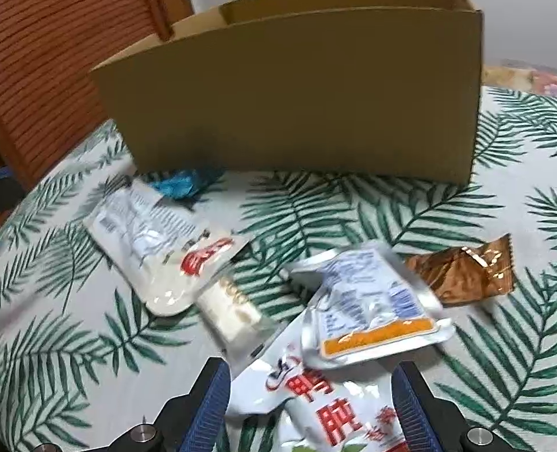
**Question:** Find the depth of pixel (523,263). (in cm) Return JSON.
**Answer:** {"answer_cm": 16.3}

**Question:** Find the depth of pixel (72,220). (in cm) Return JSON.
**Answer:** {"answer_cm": 31.6}

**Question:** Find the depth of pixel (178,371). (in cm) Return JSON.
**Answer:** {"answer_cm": 16.8}

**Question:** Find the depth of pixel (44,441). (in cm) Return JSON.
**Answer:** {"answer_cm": 14.7}

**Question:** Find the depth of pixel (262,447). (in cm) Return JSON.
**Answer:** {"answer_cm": 13.0}

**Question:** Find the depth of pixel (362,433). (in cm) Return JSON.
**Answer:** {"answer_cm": 11.0}

